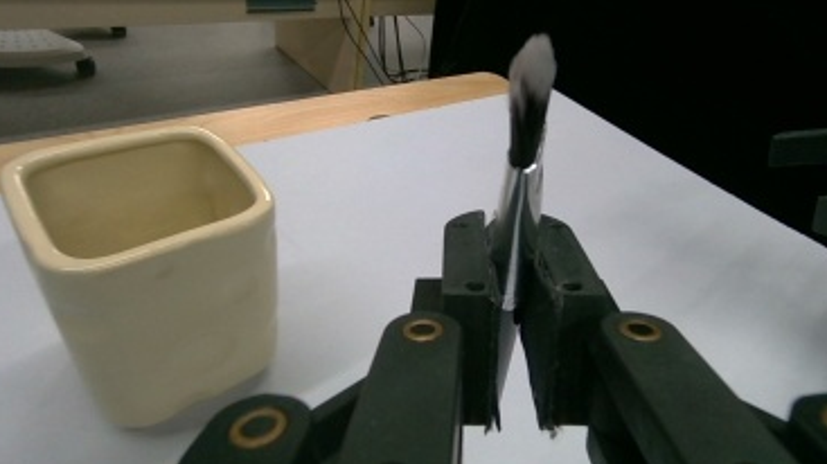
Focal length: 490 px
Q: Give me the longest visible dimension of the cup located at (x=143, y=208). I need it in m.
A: 0.126 m
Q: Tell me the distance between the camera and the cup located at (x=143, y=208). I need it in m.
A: 0.232 m
